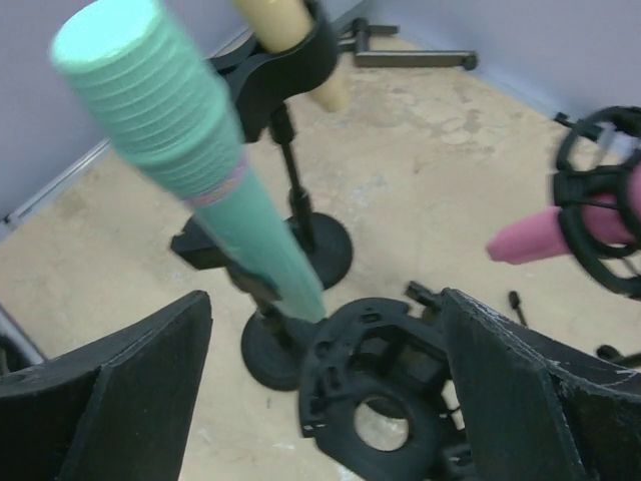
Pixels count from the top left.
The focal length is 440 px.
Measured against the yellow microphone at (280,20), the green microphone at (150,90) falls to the left in the image.
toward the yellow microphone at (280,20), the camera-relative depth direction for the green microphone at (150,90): farther
